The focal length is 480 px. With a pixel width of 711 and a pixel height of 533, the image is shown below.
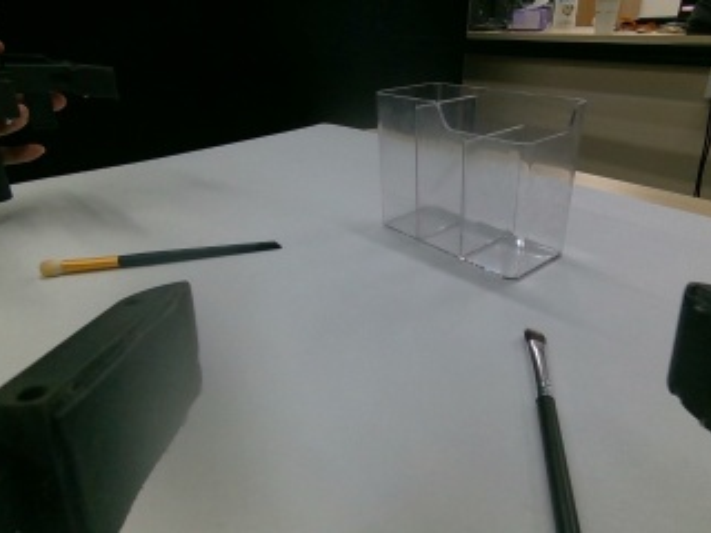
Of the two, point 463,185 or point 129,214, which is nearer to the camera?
point 463,185

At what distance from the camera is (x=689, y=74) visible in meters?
1.201

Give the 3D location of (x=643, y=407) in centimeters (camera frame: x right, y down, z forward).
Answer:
(11.9, 5.8, 19.0)

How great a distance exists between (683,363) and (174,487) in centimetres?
16.8

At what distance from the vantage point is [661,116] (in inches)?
50.71

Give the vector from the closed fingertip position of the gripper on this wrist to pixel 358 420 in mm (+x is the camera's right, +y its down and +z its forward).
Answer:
(-15, 55, 86)

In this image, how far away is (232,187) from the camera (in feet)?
1.580

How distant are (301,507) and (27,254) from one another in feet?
1.030

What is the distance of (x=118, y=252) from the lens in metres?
0.363

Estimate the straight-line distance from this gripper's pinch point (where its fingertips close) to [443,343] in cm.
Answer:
13.5

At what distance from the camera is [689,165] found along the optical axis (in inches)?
50.15

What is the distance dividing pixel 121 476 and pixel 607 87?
1620mm

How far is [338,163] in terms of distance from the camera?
542 millimetres

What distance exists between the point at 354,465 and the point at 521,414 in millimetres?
71

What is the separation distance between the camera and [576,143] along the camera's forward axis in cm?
27.3

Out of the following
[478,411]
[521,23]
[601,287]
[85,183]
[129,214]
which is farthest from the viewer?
[521,23]

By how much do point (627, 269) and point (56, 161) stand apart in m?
1.143

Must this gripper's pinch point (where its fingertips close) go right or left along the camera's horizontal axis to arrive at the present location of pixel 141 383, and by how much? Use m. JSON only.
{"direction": "left", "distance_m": 0.047}

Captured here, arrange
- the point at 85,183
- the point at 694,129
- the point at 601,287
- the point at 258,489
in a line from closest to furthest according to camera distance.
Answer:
the point at 258,489 < the point at 601,287 < the point at 85,183 < the point at 694,129

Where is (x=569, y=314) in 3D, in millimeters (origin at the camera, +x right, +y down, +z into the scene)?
(116, 26, 252)

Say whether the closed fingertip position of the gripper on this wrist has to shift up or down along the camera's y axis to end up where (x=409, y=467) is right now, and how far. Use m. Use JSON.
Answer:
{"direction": "down", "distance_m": 0.066}

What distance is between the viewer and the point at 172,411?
79 mm

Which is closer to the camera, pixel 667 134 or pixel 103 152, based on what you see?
pixel 103 152

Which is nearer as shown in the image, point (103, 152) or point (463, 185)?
point (463, 185)

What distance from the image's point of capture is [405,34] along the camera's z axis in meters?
1.303

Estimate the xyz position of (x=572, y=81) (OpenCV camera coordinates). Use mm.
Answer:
(672, -575, 1445)

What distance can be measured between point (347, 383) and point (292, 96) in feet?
3.772
